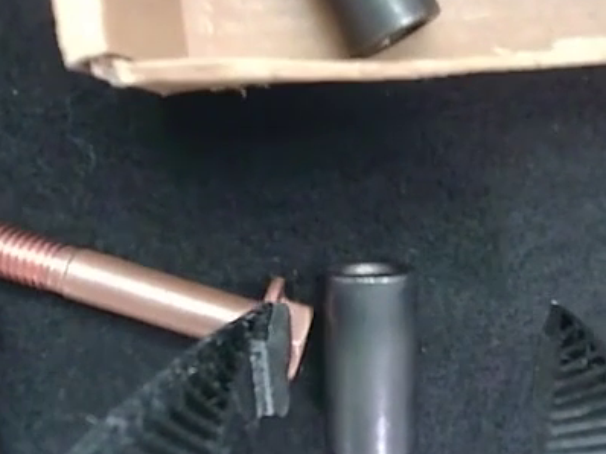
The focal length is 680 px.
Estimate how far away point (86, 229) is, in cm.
13.0
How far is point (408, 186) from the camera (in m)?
0.129
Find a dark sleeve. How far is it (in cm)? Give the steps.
Location: (369, 380)
Edges: (323, 363), (413, 363)
Span in the image = 413 - 323 = 90 px
True span ≈ 1.7 cm
Depth = focal length * true span / span in the image = 680 * 1.7 / 90 = 12.8 cm
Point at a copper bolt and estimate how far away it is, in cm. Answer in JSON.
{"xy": [102, 287], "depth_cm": 12.7}
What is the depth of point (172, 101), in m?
0.127
